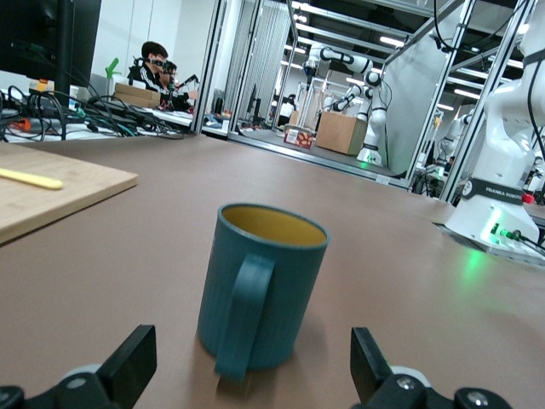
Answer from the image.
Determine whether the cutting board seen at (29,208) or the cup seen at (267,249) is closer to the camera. the cup
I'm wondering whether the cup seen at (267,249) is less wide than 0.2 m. yes
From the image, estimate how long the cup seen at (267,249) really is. 12.7 cm
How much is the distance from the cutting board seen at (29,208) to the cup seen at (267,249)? 27.9 cm
